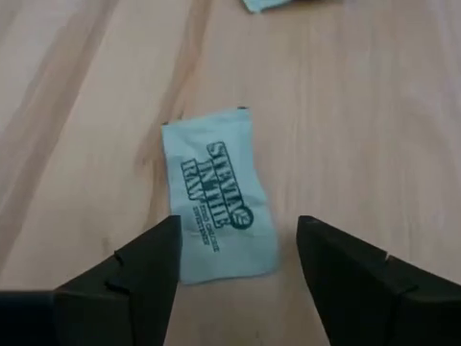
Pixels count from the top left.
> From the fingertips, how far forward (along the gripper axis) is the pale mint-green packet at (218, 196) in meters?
0.009 m
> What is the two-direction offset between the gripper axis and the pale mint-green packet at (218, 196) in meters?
left 0.007 m / up 0.008 m
